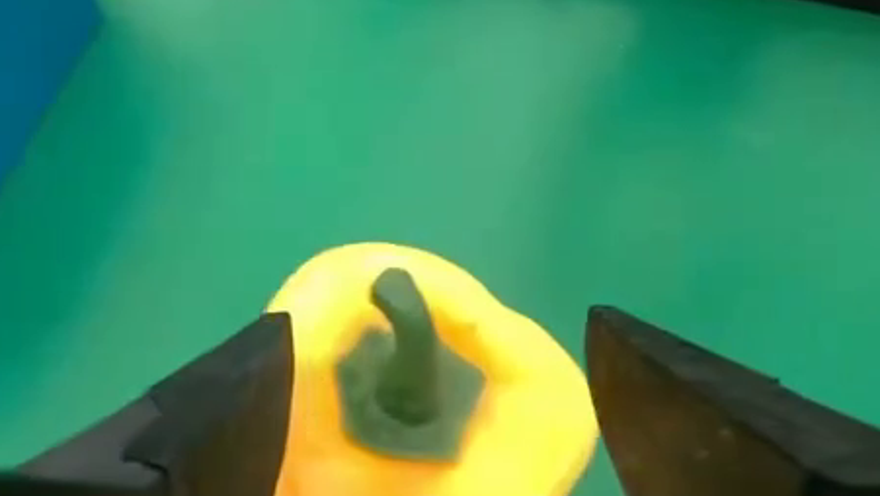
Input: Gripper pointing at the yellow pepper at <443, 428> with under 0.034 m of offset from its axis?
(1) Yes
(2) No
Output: 1
